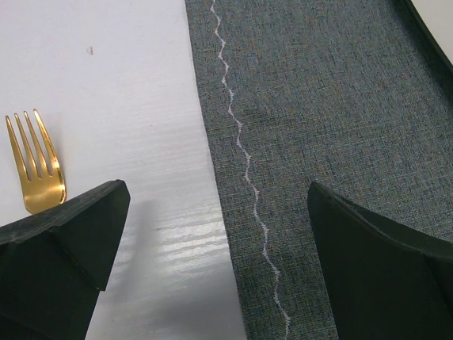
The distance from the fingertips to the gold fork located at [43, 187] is 4.0 inches.
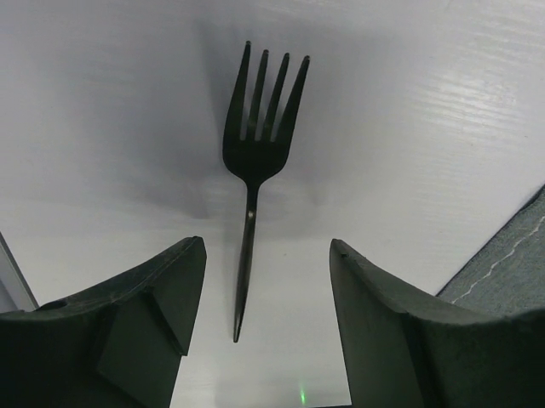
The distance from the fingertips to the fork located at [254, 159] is 1.5 inches.
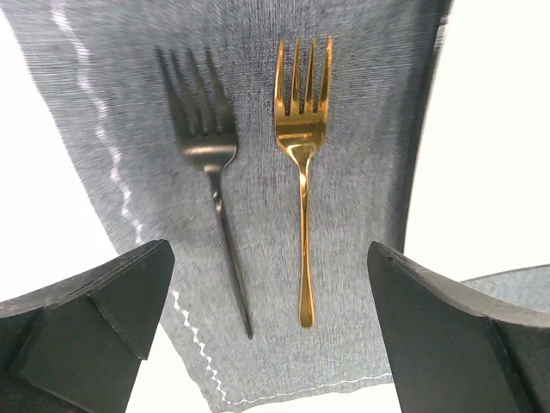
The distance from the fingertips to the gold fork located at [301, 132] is 2.0 inches.
